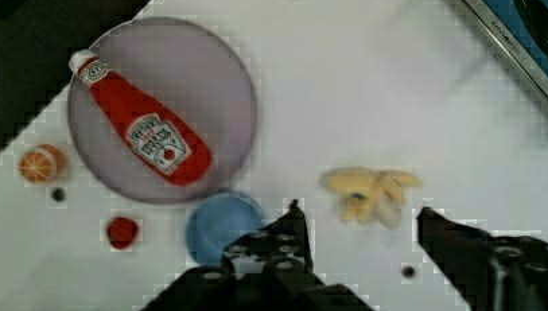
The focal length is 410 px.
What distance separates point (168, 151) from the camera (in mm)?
512

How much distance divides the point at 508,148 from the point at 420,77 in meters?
0.161

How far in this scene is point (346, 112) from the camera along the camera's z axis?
594mm

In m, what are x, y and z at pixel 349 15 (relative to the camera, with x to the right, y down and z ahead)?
(0.109, -0.202, 0.594)

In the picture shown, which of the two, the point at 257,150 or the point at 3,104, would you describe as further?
the point at 3,104

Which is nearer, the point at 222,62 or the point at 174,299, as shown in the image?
the point at 174,299

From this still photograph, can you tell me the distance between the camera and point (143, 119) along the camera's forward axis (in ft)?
1.680

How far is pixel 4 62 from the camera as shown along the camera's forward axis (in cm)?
130.2

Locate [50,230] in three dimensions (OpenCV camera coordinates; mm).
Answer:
(-317, 107, 600)

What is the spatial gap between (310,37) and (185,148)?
243mm

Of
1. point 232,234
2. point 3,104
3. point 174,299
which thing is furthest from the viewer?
point 3,104

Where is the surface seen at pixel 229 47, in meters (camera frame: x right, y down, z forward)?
(-0.064, -0.155, 0.596)

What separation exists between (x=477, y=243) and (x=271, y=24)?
1.710 ft

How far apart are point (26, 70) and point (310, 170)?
1.122 metres

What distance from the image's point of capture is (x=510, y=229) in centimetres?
58.6

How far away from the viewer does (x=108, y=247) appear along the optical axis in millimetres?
599

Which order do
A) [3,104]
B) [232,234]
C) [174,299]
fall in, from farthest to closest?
[3,104] → [232,234] → [174,299]

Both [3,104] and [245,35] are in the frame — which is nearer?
[245,35]

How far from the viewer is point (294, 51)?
602mm

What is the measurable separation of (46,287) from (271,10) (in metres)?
0.509

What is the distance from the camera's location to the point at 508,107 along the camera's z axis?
58.8cm

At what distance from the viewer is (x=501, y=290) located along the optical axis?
11.8 cm

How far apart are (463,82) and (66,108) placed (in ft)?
1.847
